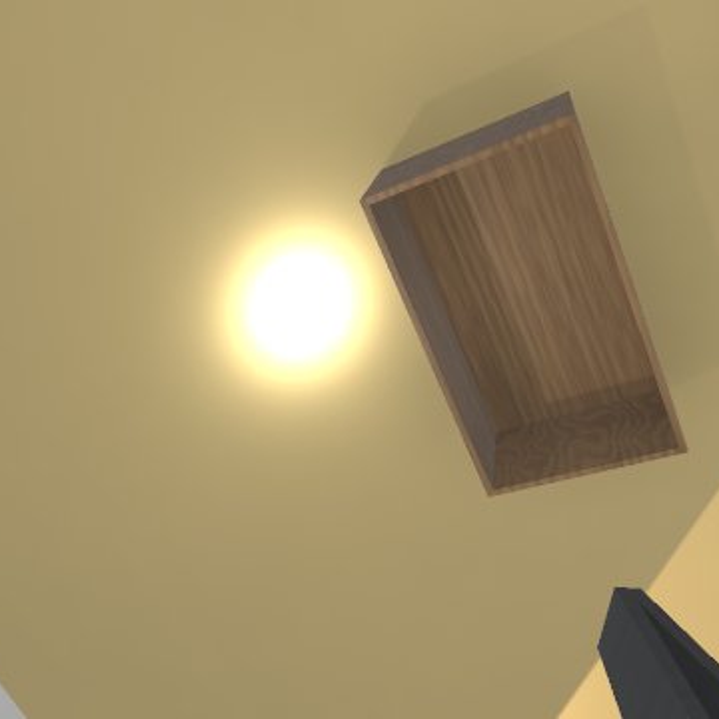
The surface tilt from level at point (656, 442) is 89 degrees.
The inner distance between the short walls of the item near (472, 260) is 3.7 in.
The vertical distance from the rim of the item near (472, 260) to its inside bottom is 1.3 in.
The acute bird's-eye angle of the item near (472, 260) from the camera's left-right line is 66 degrees.
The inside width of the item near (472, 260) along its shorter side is 2.1 in.
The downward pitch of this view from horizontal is 62 degrees.
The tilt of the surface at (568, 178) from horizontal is 0 degrees.
